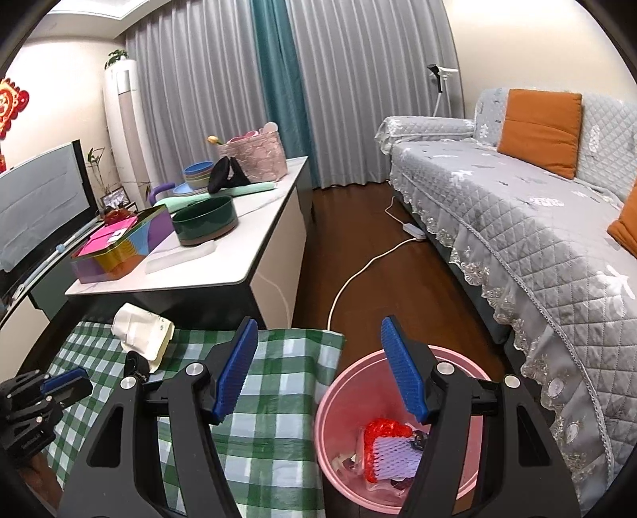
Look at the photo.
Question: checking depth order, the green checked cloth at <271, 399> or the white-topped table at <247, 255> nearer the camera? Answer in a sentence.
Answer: For the green checked cloth at <271, 399> versus the white-topped table at <247, 255>, closer to the camera is the green checked cloth.

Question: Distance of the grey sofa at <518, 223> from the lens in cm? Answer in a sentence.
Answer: The depth of the grey sofa at <518, 223> is 38.6 cm.

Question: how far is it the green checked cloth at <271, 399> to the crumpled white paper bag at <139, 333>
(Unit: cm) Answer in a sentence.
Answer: Measured in 3D, the distance from the green checked cloth at <271, 399> to the crumpled white paper bag at <139, 333> is 27.1 cm.

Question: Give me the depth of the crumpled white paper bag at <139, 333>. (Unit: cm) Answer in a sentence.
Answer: In this image, the depth of the crumpled white paper bag at <139, 333> is roughly 33.5 cm.

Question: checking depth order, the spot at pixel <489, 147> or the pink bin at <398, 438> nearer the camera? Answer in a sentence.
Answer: Comparing how far the spot at pixel <489, 147> and the pink bin at <398, 438> are from the camera, the nearer is the pink bin at <398, 438>.

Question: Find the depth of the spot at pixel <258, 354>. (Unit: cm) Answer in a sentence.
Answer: The spot at pixel <258, 354> lies at roughly 33.1 cm from the camera.

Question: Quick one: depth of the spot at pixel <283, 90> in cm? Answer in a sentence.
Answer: In camera coordinates, the spot at pixel <283, 90> has a depth of 160.3 cm.

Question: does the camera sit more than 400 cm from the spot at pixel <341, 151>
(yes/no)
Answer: no

